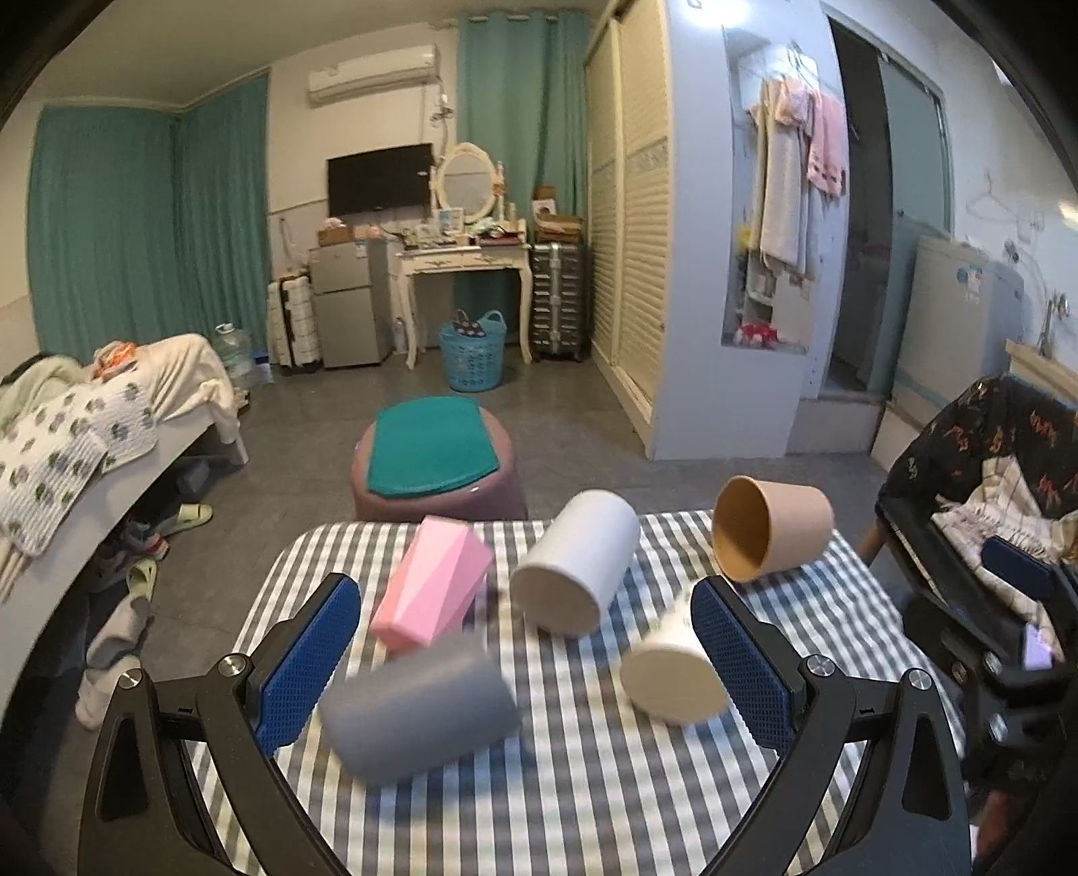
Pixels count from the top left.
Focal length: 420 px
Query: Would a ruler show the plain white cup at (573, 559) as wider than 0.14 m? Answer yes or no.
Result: no
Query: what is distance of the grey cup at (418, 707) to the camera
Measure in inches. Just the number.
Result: 6.9
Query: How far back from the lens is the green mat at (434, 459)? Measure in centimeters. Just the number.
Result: 58.6
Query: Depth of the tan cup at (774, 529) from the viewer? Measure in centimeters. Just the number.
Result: 26.7
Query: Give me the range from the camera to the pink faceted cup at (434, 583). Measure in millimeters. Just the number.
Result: 266
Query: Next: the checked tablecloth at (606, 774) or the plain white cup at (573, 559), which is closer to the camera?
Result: checked tablecloth
